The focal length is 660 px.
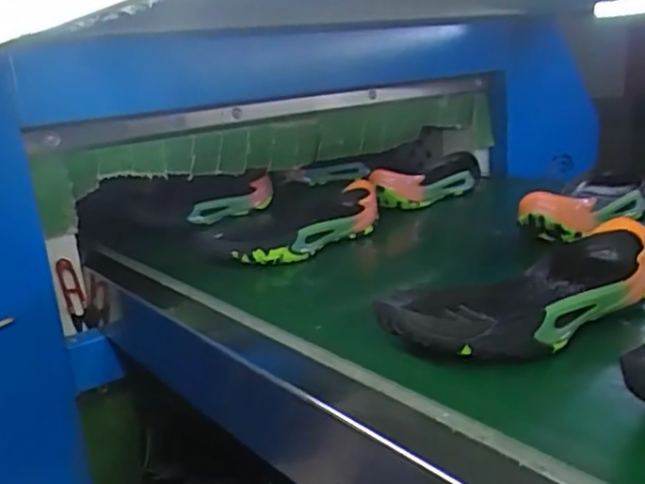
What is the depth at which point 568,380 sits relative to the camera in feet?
1.405

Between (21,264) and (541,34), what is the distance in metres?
0.808

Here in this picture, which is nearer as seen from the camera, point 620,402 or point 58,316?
point 620,402

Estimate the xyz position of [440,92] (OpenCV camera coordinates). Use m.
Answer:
(0.186, -0.236, 1.047)

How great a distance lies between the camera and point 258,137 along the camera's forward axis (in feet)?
2.888

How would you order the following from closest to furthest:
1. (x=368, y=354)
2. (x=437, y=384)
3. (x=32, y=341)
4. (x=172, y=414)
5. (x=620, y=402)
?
(x=620, y=402) → (x=437, y=384) → (x=368, y=354) → (x=32, y=341) → (x=172, y=414)

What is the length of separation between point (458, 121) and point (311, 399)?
0.789m

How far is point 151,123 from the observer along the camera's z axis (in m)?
0.786

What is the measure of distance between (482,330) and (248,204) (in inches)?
22.96

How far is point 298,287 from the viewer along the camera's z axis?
28.02 inches

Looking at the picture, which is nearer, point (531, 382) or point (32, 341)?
point (531, 382)

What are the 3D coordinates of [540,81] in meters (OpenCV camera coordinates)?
(0.359, -0.264, 1.098)

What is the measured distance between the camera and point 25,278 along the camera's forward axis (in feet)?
2.431

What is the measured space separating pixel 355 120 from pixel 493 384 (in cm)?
58.6

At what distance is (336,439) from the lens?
0.409m

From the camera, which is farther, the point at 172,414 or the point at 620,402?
the point at 172,414

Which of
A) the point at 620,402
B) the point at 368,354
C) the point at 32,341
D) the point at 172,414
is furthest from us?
the point at 172,414

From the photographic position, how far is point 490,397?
16.33 inches

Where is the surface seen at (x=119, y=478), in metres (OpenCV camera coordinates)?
(-0.268, 0.312, 0.851)

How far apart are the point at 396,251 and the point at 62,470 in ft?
1.714

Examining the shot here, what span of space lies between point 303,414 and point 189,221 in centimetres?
51.8

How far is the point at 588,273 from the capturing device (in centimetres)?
56.1

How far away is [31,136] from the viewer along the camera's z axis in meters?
0.732
